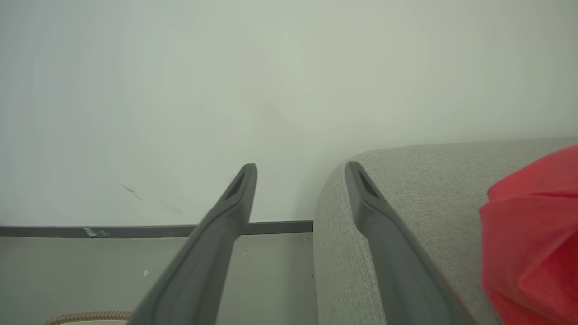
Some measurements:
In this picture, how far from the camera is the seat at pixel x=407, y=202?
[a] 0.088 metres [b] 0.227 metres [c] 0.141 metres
b

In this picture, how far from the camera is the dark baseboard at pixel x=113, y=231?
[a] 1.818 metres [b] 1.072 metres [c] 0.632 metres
c

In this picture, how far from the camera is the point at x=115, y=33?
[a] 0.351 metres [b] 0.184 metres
a

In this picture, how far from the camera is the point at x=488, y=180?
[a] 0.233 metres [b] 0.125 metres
a

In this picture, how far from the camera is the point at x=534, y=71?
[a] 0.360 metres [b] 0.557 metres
a

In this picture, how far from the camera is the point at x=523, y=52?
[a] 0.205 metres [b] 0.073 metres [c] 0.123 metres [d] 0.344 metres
d

